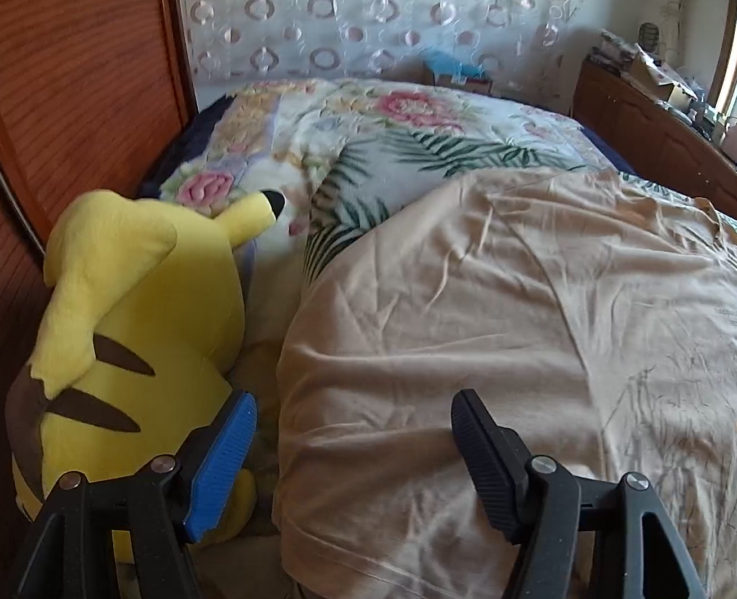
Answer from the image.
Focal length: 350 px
Prompt: The floral bedspread located at 362,145 is less than 100 millimetres from camera, true? (Y/N)
Response: N

Prompt: Tell me if the spot at 371,361 is farther away than the yellow plush toy located at 136,337. (Y/N)
Response: N

Prompt: camera to the spot at 471,339 distance pls
(Unit: millimetres)
Response: 142 millimetres

Prompt: Give the depth of the spot at 242,107 relative to the camera. (Unit: millimetres)
Response: 841 millimetres

